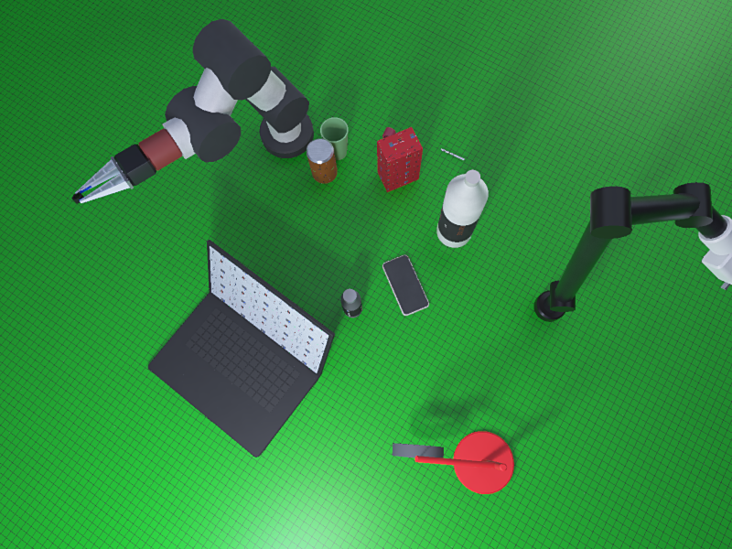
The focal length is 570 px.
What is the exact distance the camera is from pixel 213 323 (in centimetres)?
137.8

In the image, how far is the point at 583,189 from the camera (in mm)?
1457

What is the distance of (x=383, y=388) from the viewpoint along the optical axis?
133.7cm

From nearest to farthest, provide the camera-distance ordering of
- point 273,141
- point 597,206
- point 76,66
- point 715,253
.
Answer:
point 597,206 → point 715,253 → point 273,141 → point 76,66

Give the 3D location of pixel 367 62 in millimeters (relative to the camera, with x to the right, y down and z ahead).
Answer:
(4, -582, 1578)

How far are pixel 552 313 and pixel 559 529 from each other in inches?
18.56

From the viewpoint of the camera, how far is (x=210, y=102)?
113.9 cm

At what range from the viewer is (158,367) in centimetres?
135.4

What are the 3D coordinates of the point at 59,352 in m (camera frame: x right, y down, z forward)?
(-0.740, 0.189, 1.383)

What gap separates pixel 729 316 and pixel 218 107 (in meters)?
1.252

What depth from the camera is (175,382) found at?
1.343 metres

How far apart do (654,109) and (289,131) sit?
37.72 inches

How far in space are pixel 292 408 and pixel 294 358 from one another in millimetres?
115

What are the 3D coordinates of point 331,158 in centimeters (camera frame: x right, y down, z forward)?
(-8.2, -27.8, 137.9)

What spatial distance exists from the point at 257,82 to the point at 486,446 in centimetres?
92.3

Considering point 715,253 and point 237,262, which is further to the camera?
point 237,262

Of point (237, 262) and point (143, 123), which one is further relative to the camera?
point (143, 123)

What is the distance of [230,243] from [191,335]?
24.6cm

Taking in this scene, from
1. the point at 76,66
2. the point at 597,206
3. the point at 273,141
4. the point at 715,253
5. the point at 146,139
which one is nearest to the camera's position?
the point at 597,206

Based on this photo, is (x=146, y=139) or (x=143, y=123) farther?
(x=143, y=123)

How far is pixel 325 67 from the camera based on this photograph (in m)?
1.578

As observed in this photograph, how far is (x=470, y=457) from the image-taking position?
4.186ft

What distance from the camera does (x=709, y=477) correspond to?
1.263 metres
